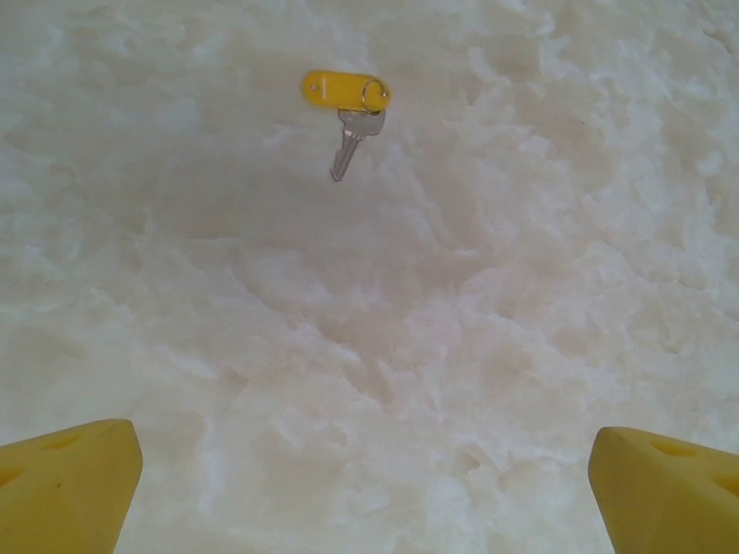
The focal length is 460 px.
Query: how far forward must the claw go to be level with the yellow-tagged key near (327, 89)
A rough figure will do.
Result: approx. 20 centimetres
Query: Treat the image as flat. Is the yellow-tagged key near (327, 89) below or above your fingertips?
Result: above
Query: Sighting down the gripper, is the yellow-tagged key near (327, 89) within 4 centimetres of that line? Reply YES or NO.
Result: NO
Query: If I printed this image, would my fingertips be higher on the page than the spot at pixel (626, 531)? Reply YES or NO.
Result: YES
